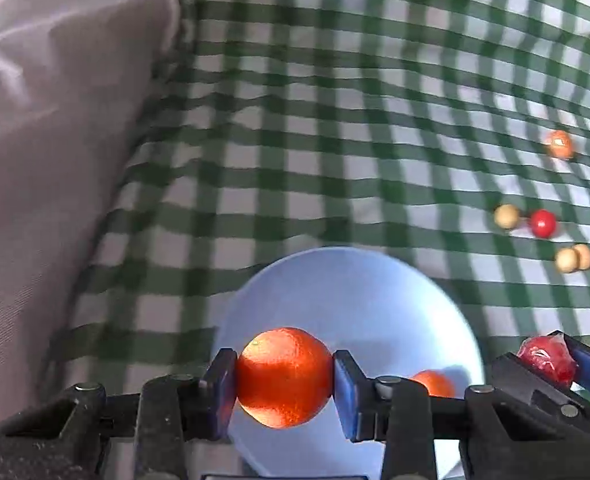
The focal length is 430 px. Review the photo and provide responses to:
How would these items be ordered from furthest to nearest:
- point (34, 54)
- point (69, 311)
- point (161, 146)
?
1. point (161, 146)
2. point (69, 311)
3. point (34, 54)

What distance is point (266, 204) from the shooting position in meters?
0.39

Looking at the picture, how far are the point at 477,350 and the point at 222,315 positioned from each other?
0.643 ft

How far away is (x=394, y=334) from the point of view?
321mm

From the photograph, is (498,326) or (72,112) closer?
(72,112)

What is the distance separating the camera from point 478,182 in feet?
1.47

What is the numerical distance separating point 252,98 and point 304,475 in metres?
0.39

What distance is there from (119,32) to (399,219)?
0.31 metres

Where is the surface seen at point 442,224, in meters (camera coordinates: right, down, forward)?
(0.145, -0.016, 0.406)

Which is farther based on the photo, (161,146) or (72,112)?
(161,146)

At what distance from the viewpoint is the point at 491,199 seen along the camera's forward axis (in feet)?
1.43

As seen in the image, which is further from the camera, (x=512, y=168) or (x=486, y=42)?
(x=486, y=42)

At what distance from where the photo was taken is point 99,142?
0.30 metres

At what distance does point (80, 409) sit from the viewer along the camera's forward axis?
0.259 feet

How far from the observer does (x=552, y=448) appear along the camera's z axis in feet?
0.20

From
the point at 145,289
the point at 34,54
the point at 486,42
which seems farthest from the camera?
the point at 486,42

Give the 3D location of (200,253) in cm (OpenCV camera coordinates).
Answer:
(-7.7, 1.1, 34.3)

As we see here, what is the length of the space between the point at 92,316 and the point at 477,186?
402 millimetres

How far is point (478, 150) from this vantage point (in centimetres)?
48.2

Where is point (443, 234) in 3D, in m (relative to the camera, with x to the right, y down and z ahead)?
(0.144, -0.006, 0.398)

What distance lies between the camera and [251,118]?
449mm

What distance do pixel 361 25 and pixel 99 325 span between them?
0.48 meters

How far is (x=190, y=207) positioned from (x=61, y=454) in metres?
0.32
